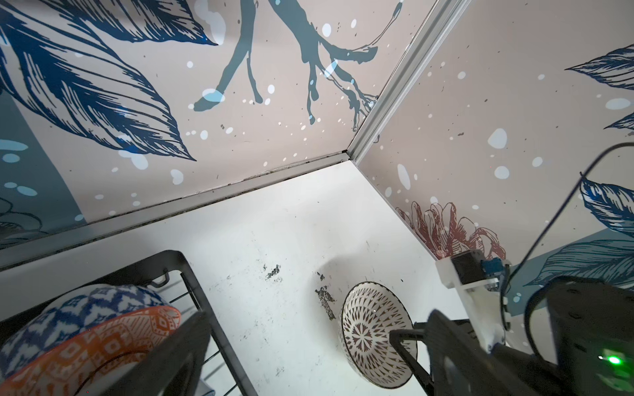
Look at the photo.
Stitching this image onto the right end of a panorama, would the salmon-orange bowl near (117,343) sit nearer the stitch line than the far edge? -> yes
If the picture stays fixed, which way must the frame move to put the salmon-orange bowl near (117,343) in the centre, left or right? -> left
